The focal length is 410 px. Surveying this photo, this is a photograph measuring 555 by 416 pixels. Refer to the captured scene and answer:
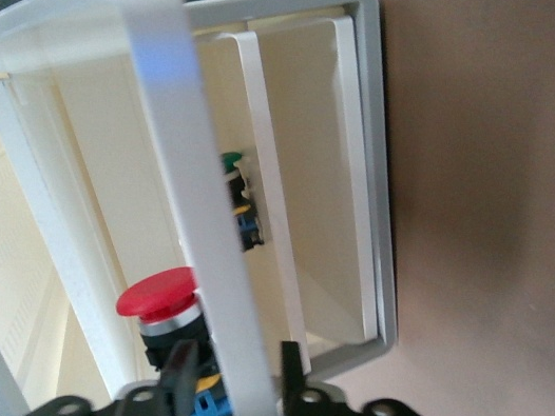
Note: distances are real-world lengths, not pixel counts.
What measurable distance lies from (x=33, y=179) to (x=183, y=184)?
155mm

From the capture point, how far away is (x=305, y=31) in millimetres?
272

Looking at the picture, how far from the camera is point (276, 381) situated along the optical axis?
0.179 meters

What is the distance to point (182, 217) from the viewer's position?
104 millimetres

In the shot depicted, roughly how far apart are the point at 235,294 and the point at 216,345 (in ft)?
0.054

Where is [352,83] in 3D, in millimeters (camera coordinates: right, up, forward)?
(49, 81, 272)

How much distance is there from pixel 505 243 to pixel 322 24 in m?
0.167

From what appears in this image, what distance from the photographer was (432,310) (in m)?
0.288

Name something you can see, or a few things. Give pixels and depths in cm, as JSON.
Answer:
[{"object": "pulled-out drawer", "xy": [171, 136], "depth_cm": 9.9}]

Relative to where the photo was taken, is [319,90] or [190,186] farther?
[319,90]

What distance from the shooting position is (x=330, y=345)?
34.8 cm

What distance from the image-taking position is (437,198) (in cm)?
25.6

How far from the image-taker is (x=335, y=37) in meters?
0.263

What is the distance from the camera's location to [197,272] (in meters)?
0.108

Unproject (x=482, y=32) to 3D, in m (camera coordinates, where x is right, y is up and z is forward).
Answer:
(0.096, 0.083, 0.198)

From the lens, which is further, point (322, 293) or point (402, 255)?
point (322, 293)
